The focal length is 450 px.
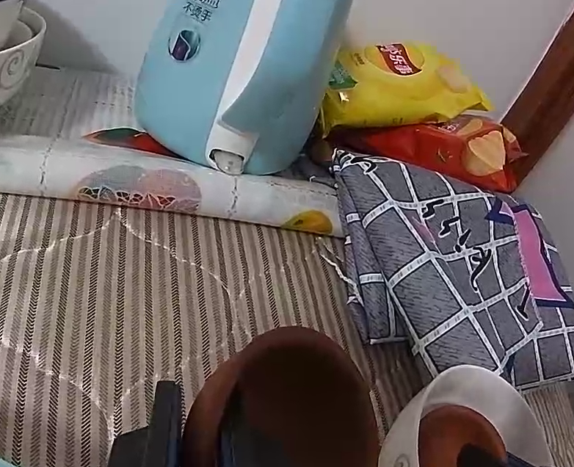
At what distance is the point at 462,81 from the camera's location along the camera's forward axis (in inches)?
15.54

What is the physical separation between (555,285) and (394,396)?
0.758 feet

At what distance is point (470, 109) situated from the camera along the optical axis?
397 mm

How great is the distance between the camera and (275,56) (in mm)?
221

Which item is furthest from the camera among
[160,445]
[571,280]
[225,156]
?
[571,280]

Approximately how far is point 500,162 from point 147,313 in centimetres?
31.2

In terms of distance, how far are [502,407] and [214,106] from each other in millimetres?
263

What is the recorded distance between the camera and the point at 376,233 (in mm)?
290

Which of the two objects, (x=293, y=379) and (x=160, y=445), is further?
(x=293, y=379)

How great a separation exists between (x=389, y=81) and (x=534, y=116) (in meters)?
0.29

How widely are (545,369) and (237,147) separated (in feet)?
1.04

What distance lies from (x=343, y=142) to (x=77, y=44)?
265mm

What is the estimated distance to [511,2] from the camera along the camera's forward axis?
1.478 feet

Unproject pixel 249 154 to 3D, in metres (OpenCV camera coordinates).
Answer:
(-0.026, -0.056, 0.315)

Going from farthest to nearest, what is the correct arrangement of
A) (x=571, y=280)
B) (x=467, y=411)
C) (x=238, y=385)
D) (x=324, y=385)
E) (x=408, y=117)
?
(x=571, y=280) → (x=408, y=117) → (x=467, y=411) → (x=324, y=385) → (x=238, y=385)

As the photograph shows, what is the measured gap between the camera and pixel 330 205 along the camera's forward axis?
1.061ft

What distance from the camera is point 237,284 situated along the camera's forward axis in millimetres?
275

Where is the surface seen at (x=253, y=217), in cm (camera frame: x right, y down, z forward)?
(-2.2, -1.1, 30.3)

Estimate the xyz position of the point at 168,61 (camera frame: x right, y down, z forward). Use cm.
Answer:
(-7.7, -12.1, 29.0)

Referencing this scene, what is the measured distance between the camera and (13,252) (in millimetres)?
219

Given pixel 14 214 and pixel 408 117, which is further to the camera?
pixel 408 117

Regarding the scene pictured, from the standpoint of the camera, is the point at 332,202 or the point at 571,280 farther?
the point at 571,280

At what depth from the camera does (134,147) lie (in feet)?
1.05
